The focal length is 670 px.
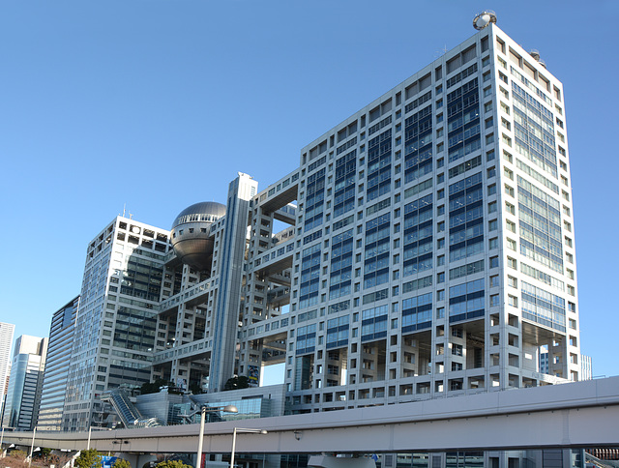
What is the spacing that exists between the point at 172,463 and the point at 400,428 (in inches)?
768

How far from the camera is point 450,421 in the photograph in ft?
173

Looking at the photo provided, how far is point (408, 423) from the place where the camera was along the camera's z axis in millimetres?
56406

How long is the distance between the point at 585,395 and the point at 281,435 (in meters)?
36.1

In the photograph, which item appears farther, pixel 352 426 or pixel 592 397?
pixel 352 426

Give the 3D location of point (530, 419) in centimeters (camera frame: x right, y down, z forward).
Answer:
(1542, 1292, 4675)

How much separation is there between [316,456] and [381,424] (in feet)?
36.8

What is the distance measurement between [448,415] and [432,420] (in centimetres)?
247

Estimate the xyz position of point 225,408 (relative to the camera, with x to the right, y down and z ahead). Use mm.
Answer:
(-5056, 10550, 40500)

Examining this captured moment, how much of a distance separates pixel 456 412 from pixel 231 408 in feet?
65.4

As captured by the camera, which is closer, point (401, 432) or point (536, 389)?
point (536, 389)

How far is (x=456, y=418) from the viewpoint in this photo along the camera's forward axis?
5169cm

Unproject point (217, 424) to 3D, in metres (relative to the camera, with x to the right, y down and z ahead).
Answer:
(-10.84, 22.31, 78.69)

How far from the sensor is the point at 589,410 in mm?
43094

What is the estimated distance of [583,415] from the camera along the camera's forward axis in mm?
43406

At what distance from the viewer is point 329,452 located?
64.5 m

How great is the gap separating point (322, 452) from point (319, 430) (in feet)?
6.58

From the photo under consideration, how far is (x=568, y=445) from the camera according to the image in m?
43.9

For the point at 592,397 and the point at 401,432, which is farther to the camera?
the point at 401,432

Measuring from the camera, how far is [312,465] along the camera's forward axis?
2611 inches

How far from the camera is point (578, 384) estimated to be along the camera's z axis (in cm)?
4353
